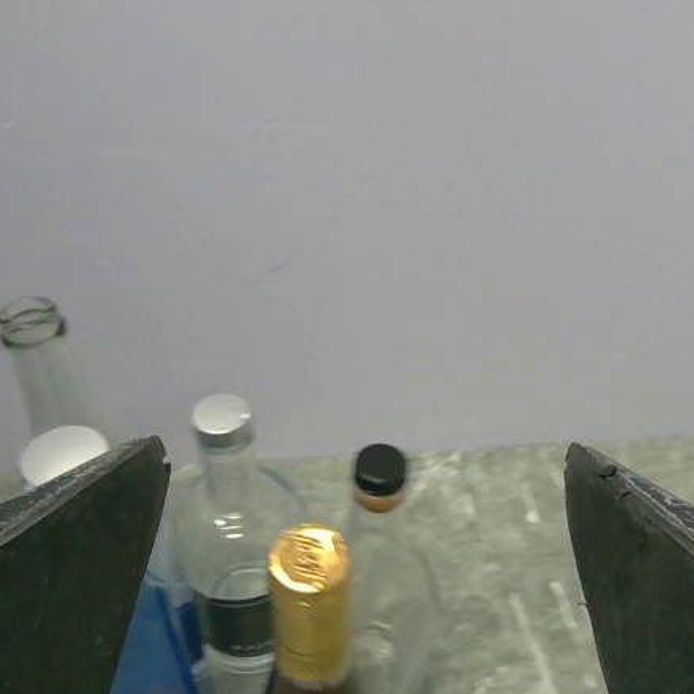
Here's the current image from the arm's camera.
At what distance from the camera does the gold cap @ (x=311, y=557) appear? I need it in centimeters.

23.2 centimeters or so.

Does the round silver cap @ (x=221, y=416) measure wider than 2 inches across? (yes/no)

No.

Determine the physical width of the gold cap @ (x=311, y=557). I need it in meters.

Close to 0.026 meters.

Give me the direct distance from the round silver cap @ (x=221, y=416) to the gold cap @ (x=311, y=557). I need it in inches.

It comes to 6.9 inches.

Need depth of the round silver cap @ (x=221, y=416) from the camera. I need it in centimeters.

That's 38.9 centimeters.

